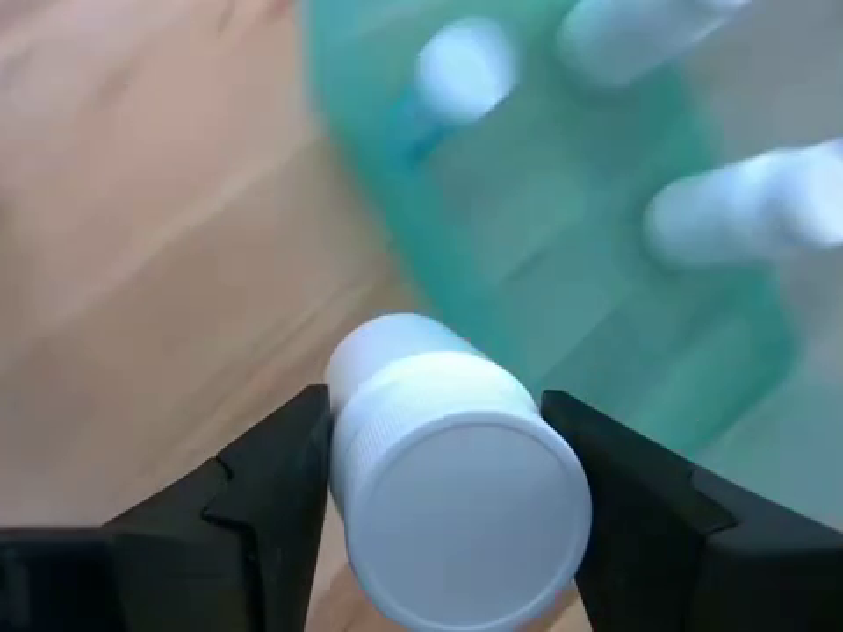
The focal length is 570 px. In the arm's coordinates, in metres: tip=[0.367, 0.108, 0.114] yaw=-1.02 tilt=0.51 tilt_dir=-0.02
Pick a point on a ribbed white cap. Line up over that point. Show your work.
Ribbed white cap: at (404, 413)
Where the gripper would land: (443, 419)
Error right in the picture ≈ -0.016 m
Error up in the picture ≈ 0.004 m
Picture right, in the arm's axes = (cos(yaw), sin(yaw)) = (cos(-1.02), sin(-1.02)) = (0.523, -0.852)
Picture up, in the arm's axes = (-sin(yaw), cos(yaw)) = (0.852, 0.523)
Move = error right × picture right + error up × picture up = -0.016 × (0.523, -0.852) + 0.004 × (0.852, 0.523) = (-0.005, 0.016) m
Goal = tip + move = (0.367, 0.108) + (-0.005, 0.016) = (0.362, 0.124) m
Distance to move = √((-0.005)² + 0.016²) = 0.017 m
Lined up already (within 0.02 m)? 0.017 < 0.02, so yes
